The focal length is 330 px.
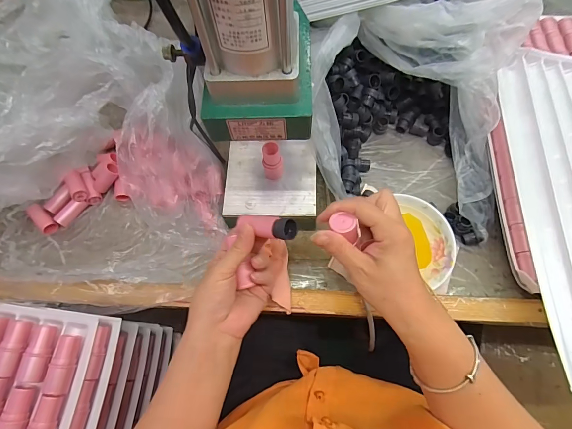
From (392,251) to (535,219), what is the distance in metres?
0.23

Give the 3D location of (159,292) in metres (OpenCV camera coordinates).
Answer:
(-0.156, 0.096, 0.411)

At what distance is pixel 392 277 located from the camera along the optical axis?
0.28 meters

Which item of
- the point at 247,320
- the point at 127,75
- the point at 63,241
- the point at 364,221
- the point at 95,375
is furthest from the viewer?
the point at 63,241

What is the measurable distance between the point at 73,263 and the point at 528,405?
910 mm

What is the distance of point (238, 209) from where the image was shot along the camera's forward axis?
16.96 inches

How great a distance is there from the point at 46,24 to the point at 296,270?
0.47m

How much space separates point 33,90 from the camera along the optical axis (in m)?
0.40

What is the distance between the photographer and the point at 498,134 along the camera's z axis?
17.11 inches

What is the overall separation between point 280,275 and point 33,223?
1.224 feet

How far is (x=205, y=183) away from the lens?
46.1cm

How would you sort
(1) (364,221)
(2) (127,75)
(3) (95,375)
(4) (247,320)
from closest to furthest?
1. (1) (364,221)
2. (4) (247,320)
3. (3) (95,375)
4. (2) (127,75)

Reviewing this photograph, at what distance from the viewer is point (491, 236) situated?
452mm

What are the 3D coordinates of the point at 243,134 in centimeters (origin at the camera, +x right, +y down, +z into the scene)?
(-3.8, -7.1, 29.6)

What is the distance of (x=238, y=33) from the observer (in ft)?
0.73

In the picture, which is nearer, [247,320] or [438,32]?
[247,320]

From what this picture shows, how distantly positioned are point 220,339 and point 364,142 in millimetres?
353

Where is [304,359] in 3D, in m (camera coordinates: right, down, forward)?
(0.025, 0.193, 0.444)

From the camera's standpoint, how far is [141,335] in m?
0.48

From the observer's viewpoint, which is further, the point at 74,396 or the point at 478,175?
the point at 478,175

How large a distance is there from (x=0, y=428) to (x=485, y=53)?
66.0cm

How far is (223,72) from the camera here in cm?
25.9

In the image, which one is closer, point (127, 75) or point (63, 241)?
point (127, 75)
